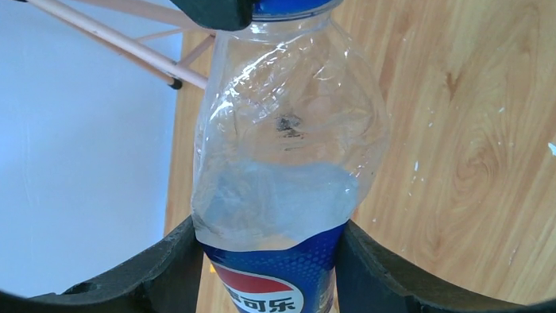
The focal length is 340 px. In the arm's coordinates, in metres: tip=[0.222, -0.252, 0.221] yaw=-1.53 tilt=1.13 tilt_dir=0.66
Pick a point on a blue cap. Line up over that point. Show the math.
Blue cap: at (288, 1)
Spot straight below the gripper: (465, 194)
Gap right in the picture ≈ 0.059 m (as if seen from straight overhead; perspective puts the point's pixel left of the landing spot)
Gap up in the picture ≈ 0.059 m
Picture right, in the arm's axes = (cos(yaw), sin(yaw)) = (cos(-1.53), sin(-1.53)) = (0.041, -0.999)
Picture up, in the arm's axes = (-sin(yaw), cos(yaw)) = (0.999, 0.041)
Move = gap right · picture right + gap up · picture up = 0.059 · (0.041, -0.999) + 0.059 · (0.999, 0.041) = (0.061, -0.057) m
Goal = tip + move = (0.222, -0.252) + (0.061, -0.057) = (0.283, -0.309) m
Length of the move = √(0.061² + (-0.057)²) = 0.083 m
Lined up to begin with (within 0.02 m)? 0.083 ≥ 0.02, so no
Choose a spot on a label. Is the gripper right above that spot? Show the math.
Label: at (279, 282)
Spot straight below the gripper: (465, 194)
Gap right in the picture ≈ 0.027 m (as if seen from straight overhead; perspective puts the point's pixel left of the landing spot)
Gap up in the picture ≈ -0.015 m
Picture right, in the arm's axes = (cos(yaw), sin(yaw)) = (cos(-1.53), sin(-1.53)) = (0.041, -0.999)
Picture up, in the arm's axes = (-sin(yaw), cos(yaw)) = (0.999, 0.041)
Move = gap right · picture right + gap up · picture up = 0.027 · (0.041, -0.999) + (-0.015) · (0.999, 0.041) = (-0.014, -0.028) m
Goal = tip + move = (0.222, -0.252) + (-0.014, -0.028) = (0.208, -0.280) m
Length of the move = √((-0.014)² + (-0.028)²) = 0.031 m
Lined up (within 0.02 m)? 0.031 ≥ 0.02, so no
